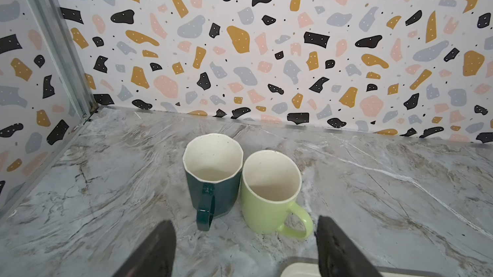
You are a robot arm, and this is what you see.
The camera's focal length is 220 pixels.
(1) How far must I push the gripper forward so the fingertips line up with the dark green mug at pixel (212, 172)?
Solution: 22.2 cm
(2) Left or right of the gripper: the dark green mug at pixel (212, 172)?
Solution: left
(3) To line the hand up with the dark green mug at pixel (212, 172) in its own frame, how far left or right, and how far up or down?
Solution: left 5.4 cm, down 16.9 cm
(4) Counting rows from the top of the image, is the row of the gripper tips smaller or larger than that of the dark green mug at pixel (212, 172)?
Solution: larger
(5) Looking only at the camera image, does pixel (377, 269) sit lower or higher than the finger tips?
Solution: lower
